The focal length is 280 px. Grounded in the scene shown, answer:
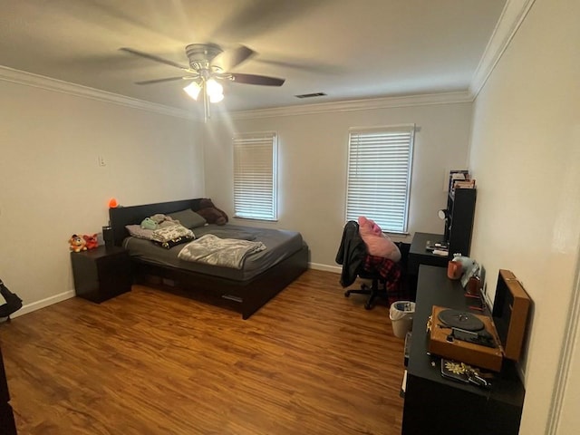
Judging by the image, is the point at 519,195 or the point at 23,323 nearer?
the point at 519,195

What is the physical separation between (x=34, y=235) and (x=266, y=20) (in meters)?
3.35

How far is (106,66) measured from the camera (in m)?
2.72

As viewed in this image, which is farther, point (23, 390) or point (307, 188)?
point (307, 188)

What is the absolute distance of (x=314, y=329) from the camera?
291 centimetres

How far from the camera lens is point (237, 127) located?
496cm

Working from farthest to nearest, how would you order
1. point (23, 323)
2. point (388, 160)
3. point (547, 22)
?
point (388, 160) → point (23, 323) → point (547, 22)

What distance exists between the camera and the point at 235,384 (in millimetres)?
2145

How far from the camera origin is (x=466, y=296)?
2012 mm

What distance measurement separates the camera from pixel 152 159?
4434 mm

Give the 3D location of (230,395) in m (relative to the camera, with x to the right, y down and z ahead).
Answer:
(-0.43, 1.28, 2.04)

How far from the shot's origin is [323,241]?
14.8 feet

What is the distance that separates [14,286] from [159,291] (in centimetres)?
145

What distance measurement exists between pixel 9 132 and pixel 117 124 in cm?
117

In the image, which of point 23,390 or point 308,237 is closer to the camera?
point 23,390

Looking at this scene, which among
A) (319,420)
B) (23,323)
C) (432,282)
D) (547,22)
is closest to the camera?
(547,22)

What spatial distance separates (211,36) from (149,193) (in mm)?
3001

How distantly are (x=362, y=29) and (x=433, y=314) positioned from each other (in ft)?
6.27

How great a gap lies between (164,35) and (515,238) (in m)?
2.59

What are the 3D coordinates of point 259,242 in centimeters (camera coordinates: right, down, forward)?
(-39, 32, 362)

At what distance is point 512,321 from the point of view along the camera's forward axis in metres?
1.21

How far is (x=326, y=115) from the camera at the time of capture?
4227mm

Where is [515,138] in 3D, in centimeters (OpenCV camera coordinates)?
(127, -45, 159)
